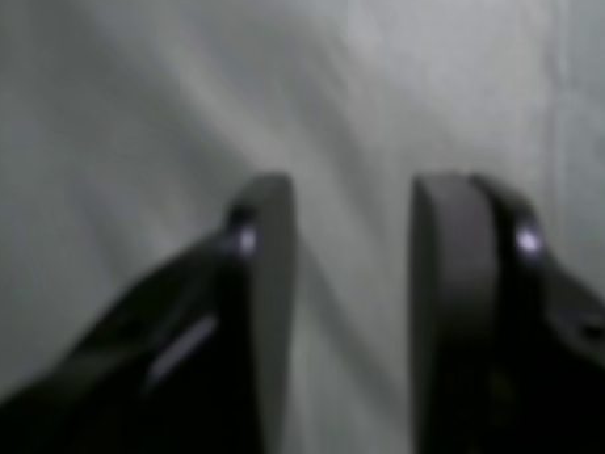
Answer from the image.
camera to the cover @ x=558, y=47 distance pls 0.296 m
Determine whether point x=114, y=251 is located at a distance greater than 0.55 m from the camera. Answer yes or no. No
How far does the camera sit from point x=3, y=309? 0.274 m
Depth reading at point x=534, y=155? 0.281 m
How far does the camera sit from point x=427, y=21? 0.304 m
